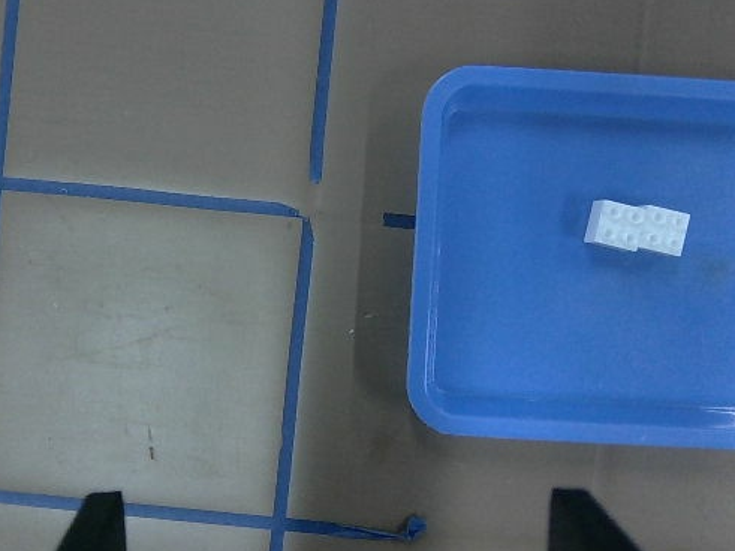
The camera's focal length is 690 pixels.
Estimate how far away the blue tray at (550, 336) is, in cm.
49.1
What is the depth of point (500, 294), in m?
0.53
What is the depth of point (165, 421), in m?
0.53
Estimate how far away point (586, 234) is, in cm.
52.0
